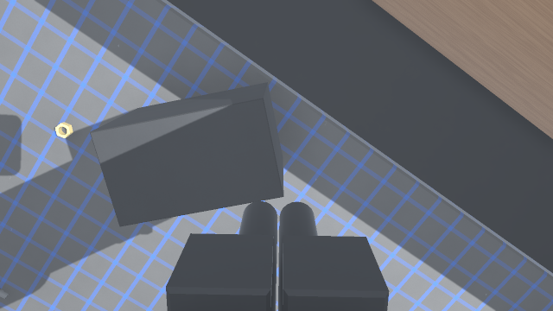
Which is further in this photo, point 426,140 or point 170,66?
point 426,140

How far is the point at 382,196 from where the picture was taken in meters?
0.327

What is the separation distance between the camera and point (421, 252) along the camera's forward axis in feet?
1.113

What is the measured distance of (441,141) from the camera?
1136mm

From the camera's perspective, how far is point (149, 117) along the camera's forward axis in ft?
0.803

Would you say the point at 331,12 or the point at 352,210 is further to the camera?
the point at 331,12

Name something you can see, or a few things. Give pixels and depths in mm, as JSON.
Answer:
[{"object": "nut", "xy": [61, 132], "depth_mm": 315}, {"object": "block", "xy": [192, 155], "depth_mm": 235}]

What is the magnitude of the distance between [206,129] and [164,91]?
9.2 centimetres

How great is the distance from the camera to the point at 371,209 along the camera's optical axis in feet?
1.083

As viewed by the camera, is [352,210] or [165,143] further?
[352,210]

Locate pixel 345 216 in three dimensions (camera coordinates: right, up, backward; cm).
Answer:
(5.2, -4.6, -33.2)

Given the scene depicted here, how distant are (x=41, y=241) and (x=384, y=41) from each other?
3.036 feet

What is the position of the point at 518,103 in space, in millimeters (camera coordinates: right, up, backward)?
(561, 121, -1011)

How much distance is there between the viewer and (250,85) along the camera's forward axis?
30.6 cm

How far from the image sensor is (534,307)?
1.151ft

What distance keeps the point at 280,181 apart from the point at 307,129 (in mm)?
84

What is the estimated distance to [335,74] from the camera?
1093 millimetres

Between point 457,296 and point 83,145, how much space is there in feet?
1.023
